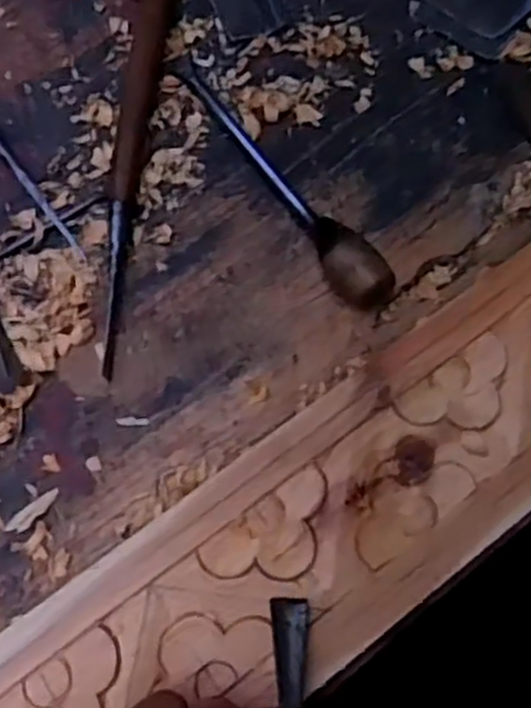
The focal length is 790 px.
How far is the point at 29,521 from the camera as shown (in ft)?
1.252

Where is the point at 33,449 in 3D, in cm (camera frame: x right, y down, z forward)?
(-11.5, 4.7, 39.2)

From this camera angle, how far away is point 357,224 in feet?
1.413

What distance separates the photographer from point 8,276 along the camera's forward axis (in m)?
0.416

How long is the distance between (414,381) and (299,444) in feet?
0.207

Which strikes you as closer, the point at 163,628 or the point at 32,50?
the point at 163,628

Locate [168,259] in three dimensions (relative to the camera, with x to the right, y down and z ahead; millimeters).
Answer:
(-52, -51, 423)

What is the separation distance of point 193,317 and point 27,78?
0.180 metres

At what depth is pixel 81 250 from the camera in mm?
421

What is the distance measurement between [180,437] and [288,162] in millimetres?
165

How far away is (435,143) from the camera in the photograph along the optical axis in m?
0.448

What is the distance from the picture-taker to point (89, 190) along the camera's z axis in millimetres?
434

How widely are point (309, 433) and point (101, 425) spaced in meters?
0.107

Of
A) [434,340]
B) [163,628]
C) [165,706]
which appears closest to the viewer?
[165,706]

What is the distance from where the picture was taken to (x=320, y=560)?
13.95 inches

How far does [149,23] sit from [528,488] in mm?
326

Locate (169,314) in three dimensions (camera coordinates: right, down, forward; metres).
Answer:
(-0.050, -0.021, 0.414)

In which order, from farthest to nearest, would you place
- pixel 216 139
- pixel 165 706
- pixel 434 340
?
pixel 216 139, pixel 434 340, pixel 165 706

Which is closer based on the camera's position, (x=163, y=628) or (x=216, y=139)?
(x=163, y=628)

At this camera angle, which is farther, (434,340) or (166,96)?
(166,96)

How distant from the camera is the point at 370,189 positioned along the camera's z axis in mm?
438

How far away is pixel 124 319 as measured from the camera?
41.4cm

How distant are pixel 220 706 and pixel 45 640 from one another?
0.279ft
